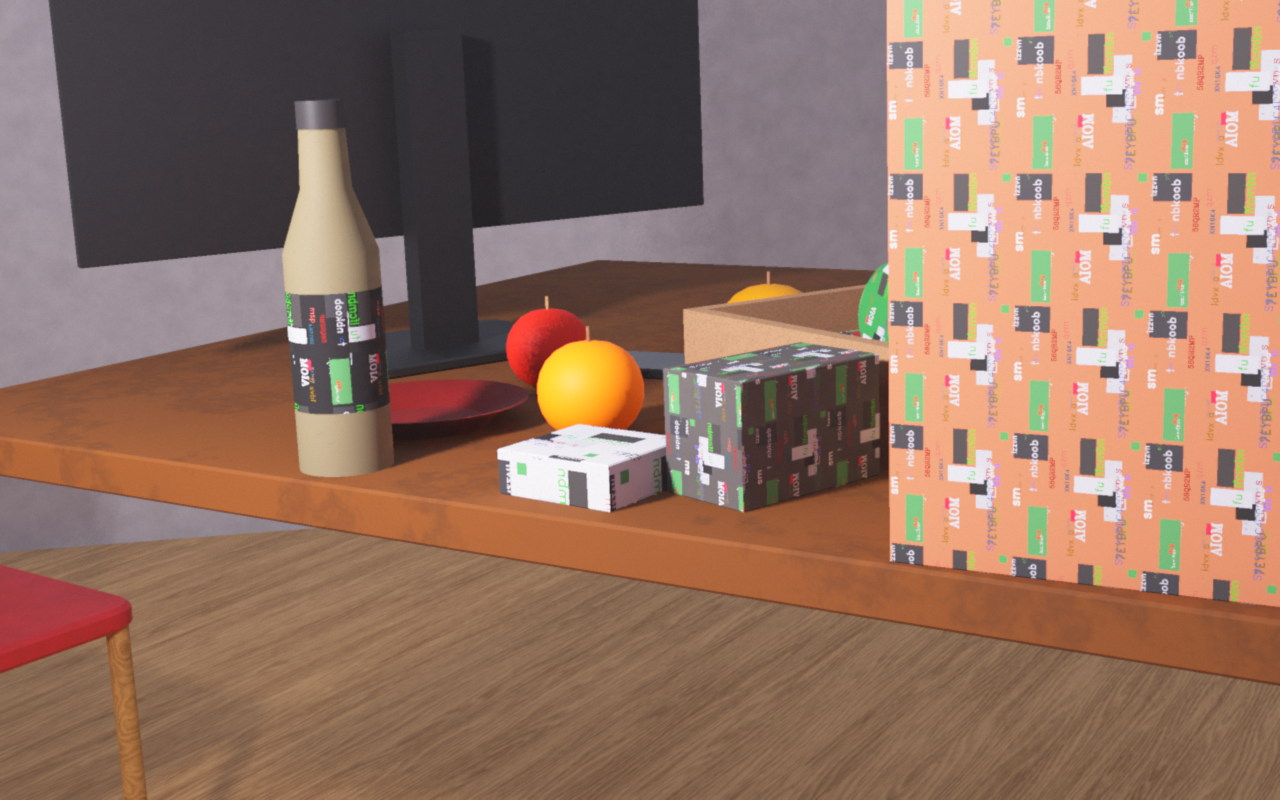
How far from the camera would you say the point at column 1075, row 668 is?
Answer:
2.87 m
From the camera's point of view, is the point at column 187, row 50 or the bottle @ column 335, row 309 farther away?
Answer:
The point at column 187, row 50
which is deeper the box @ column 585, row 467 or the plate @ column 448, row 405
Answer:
The plate
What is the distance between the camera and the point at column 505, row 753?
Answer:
2.60 m
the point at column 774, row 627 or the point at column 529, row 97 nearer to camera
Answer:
The point at column 529, row 97
